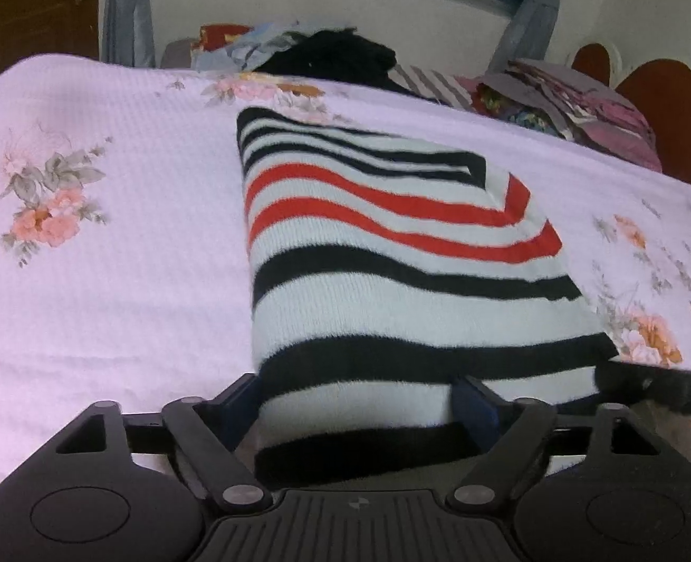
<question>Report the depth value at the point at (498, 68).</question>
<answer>Maybe 167 cm.</answer>
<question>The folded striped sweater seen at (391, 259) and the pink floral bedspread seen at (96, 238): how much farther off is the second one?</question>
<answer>By about 3 cm.</answer>
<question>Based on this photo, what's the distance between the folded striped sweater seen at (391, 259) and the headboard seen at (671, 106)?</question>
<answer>It's about 174 cm.</answer>
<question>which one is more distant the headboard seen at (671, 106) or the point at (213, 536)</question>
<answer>Looks like the headboard seen at (671, 106).</answer>
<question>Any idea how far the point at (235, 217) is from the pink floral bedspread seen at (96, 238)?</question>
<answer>Around 10 cm.</answer>
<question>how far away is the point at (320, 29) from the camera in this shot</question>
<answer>114 cm, roughly.</answer>
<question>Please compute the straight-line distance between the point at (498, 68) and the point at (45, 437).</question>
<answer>Straight line: 211 cm.</answer>
